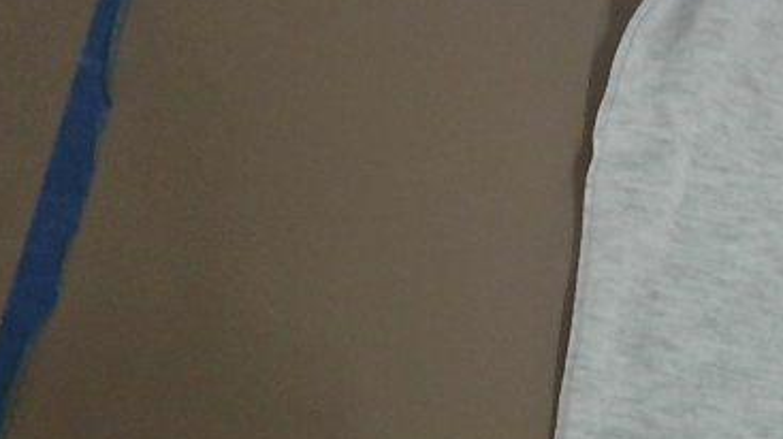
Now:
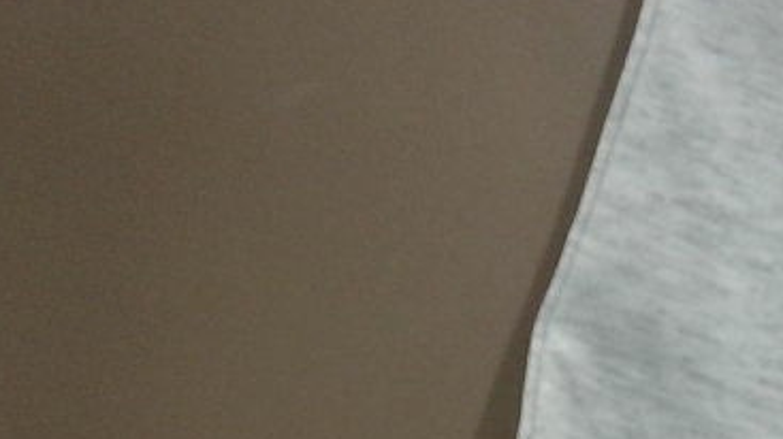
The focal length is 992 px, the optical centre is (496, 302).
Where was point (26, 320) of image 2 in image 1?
out of view
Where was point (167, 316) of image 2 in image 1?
out of view
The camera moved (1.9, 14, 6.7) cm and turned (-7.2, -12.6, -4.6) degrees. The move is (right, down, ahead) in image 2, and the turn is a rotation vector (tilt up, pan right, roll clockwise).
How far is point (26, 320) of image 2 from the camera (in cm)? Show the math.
Match in image 1: out of view, so can't triangulate
Depth ≈ 15.2 cm
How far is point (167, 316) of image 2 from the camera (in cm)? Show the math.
Match in image 1: out of view, so can't triangulate
Depth ≈ 15.4 cm
